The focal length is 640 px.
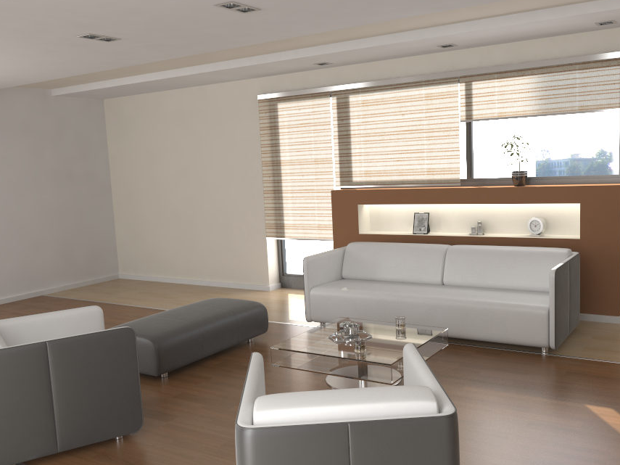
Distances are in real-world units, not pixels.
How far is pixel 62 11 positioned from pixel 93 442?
2593 mm

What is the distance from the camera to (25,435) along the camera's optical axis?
10.9 feet

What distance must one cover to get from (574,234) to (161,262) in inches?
210

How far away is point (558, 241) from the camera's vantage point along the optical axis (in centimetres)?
573

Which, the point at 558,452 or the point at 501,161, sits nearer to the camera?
the point at 558,452

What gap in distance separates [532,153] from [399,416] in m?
4.59

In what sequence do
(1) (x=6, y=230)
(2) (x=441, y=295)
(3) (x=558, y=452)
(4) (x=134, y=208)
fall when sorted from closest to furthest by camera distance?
(3) (x=558, y=452) < (2) (x=441, y=295) < (1) (x=6, y=230) < (4) (x=134, y=208)

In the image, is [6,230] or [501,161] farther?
[6,230]

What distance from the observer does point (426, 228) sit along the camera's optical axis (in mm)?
6538

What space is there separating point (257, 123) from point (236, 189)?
860 millimetres

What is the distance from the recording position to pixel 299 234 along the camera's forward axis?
741 centimetres

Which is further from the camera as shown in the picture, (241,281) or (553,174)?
(241,281)

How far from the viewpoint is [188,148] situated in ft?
27.0

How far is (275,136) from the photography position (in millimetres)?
7435

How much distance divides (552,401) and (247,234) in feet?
15.4

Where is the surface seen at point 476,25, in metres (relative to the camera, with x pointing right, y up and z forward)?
(1.35, 1.68, 5.23)

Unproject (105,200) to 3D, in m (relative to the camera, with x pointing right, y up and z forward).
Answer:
(-2.85, 0.44, 9.06)

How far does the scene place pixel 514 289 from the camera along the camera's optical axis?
5377 millimetres

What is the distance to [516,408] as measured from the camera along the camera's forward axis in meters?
3.78

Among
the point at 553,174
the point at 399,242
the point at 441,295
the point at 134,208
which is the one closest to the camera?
the point at 441,295

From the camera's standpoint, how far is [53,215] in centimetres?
838

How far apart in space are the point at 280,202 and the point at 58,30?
3409mm

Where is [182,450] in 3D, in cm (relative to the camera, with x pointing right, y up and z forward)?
(-69, -118, 348)
